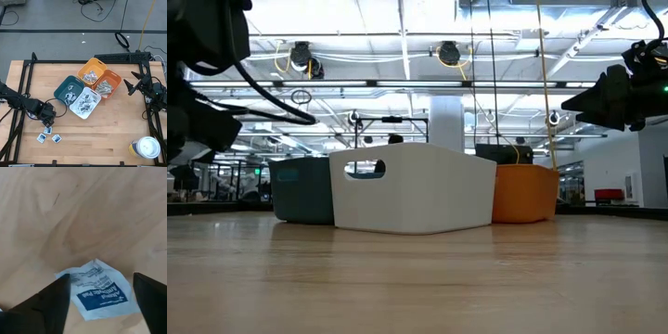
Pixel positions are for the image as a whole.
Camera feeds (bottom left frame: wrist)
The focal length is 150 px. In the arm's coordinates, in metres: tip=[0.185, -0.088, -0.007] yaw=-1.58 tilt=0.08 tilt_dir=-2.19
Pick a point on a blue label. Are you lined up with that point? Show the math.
Blue label: at (97, 290)
Where the gripper would land: (101, 278)
Error right in the image ≈ -0.003 m
Error up in the image ≈ -0.008 m
Image right, in the arm's axes = (cos(yaw), sin(yaw)) = (cos(-1.58), sin(-1.58)) = (-0.009, -1.000)
Image up, in the arm's axes = (-sin(yaw), cos(yaw)) = (1.000, -0.009)
Move = error right × image right + error up × image up = -0.003 × (-0.009, -1.000) + (-0.008) × (1.000, -0.009) = (-0.008, 0.003) m
Target = tip + move = (0.185, -0.088) + (-0.008, 0.003) = (0.177, -0.085) m
Length of the move = √((-0.008)² + 0.003²) = 0.009 m
Lined up (within 0.02 m)? 0.009 < 0.02, so yes
